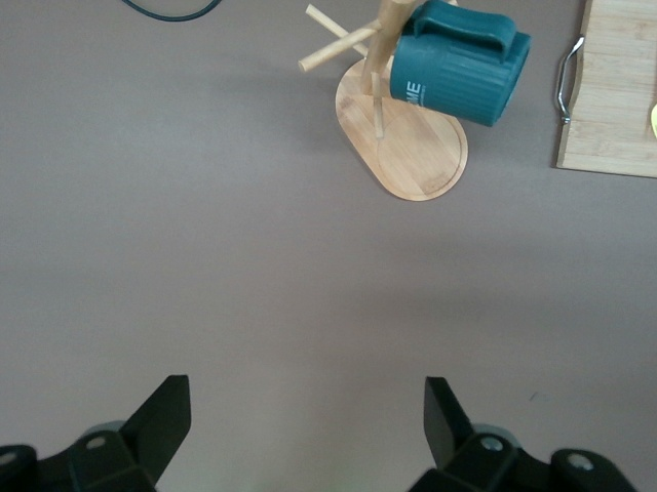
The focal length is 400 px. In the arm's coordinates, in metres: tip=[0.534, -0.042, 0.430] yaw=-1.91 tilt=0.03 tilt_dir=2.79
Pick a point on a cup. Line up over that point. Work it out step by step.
Cup: at (457, 75)
Where the gripper would land: (325, 257)
Error right in the image ≈ 0.115 m
Error up in the image ≈ 0.182 m
Image right, in the arm's axes = (cos(yaw), sin(yaw)) = (cos(-1.91), sin(-1.91)) = (-0.333, -0.943)
Image up, in the arm's axes = (-sin(yaw), cos(yaw)) = (0.943, -0.333)
Move = error right * image right + error up * image up = 0.115 * (-0.333, -0.943) + 0.182 * (0.943, -0.333) = (0.133, -0.169) m
Target = tip + move = (0.534, -0.042) + (0.133, -0.169) = (0.667, -0.211) m
Length of the move = sqrt(0.133^2 + (-0.169)^2) = 0.215 m
Lined up to begin with (within 0.02 m)? 0.215 >= 0.02, so no
